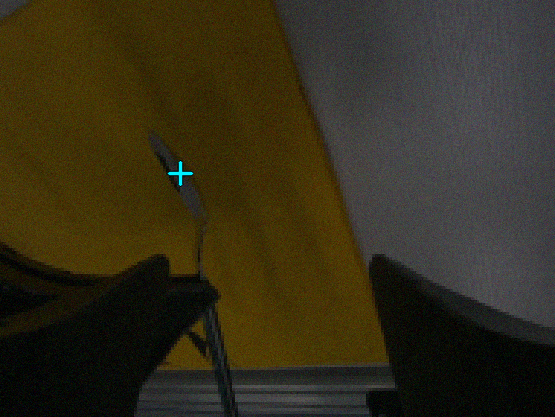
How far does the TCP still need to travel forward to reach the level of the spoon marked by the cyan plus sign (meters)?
Estimated 0.057 meters.
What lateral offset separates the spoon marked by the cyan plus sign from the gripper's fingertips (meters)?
From here, 0.050 meters left.
